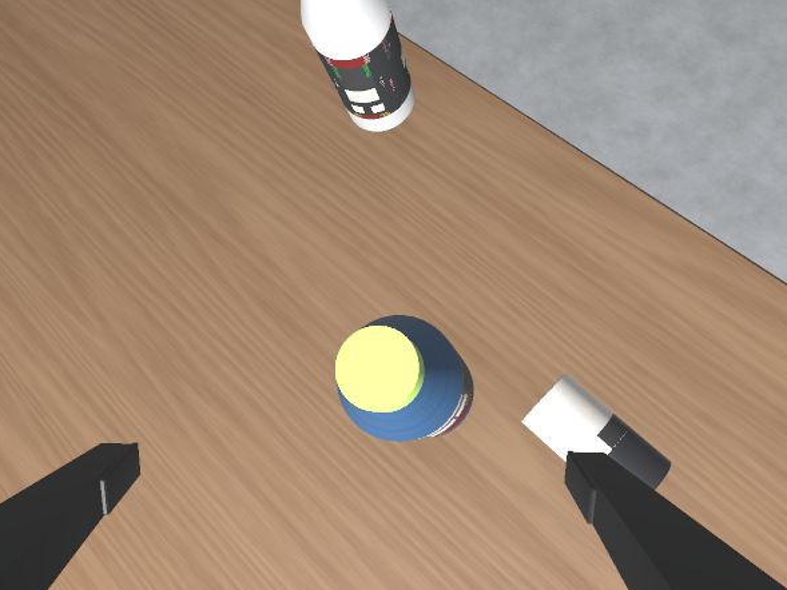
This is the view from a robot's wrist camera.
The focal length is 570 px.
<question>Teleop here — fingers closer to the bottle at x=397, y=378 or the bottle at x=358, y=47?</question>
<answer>the bottle at x=397, y=378</answer>
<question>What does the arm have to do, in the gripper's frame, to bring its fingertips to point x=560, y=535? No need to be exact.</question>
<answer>right 95 mm; down 117 mm; forward 138 mm</answer>
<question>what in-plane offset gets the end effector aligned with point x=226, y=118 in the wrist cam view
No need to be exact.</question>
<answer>left 99 mm; up 94 mm</answer>
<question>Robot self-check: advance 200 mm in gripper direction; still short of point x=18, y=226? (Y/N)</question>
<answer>Y</answer>
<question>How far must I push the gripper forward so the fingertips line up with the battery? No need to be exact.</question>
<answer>roughly 129 mm</answer>
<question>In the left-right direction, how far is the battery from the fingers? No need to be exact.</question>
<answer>right 102 mm</answer>
